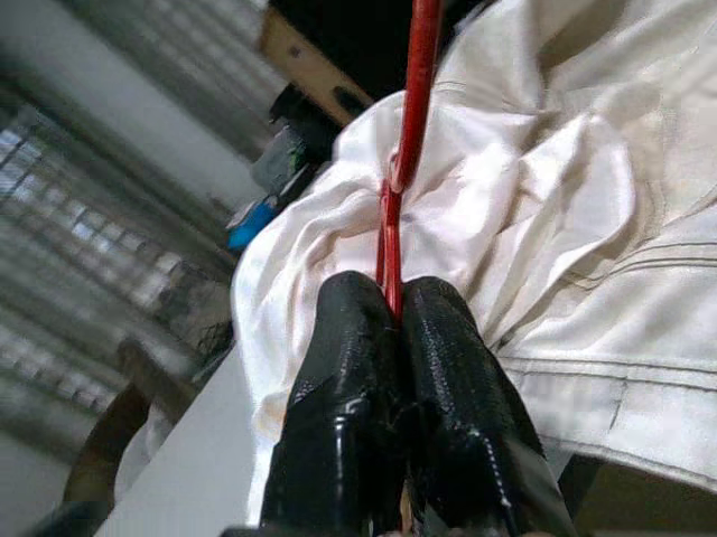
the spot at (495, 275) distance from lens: 204mm
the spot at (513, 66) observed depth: 296mm
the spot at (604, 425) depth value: 133mm
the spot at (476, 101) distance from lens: 321mm
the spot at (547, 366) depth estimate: 165mm
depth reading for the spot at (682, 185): 180mm
